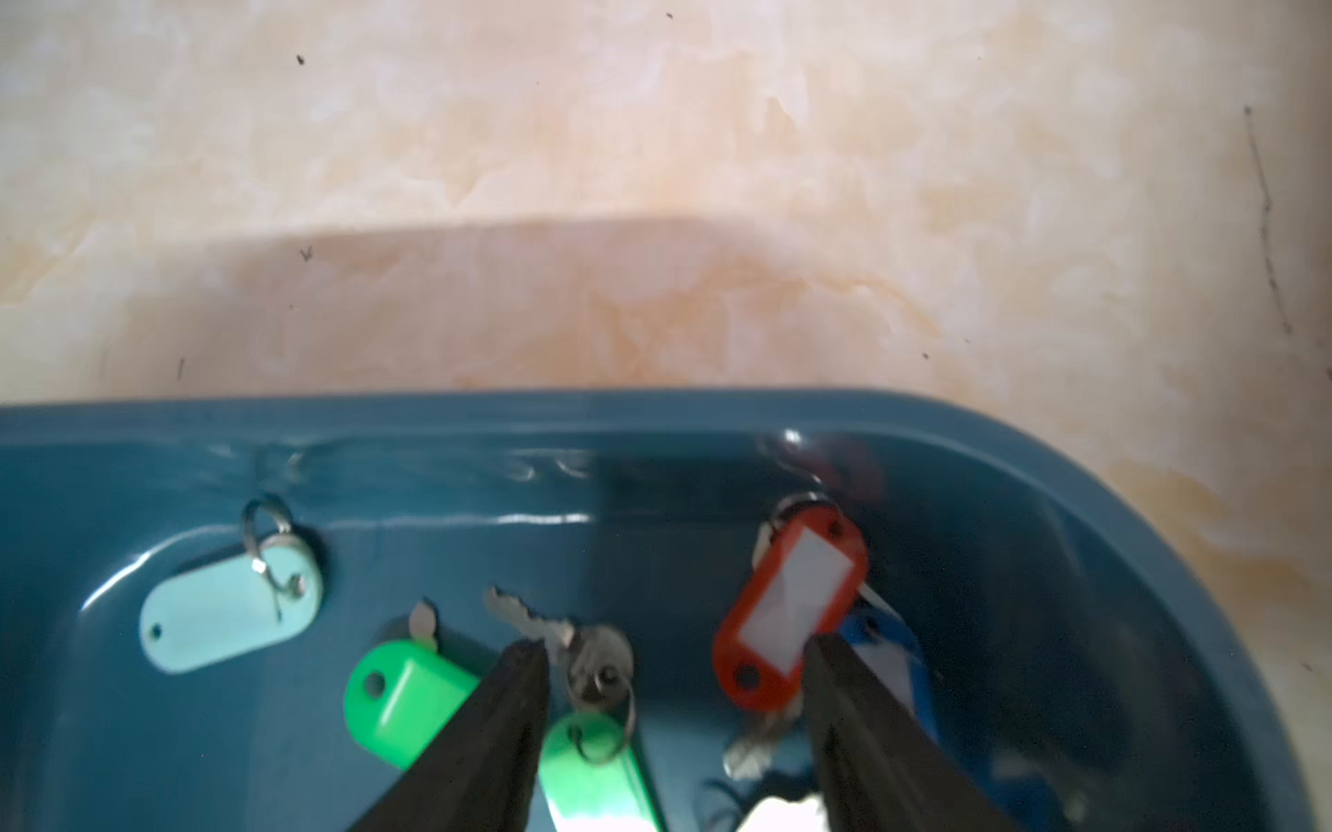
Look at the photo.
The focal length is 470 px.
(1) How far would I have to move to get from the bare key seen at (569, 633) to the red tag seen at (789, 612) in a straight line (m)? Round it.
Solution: 0.05 metres
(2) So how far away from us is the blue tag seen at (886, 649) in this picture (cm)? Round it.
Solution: 11 centimetres
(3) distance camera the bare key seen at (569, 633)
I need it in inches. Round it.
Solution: 5 inches
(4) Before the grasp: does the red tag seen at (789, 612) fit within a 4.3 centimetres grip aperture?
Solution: yes
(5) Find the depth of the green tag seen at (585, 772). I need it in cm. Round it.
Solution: 11 centimetres
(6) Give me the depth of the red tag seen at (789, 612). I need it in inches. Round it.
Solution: 4 inches
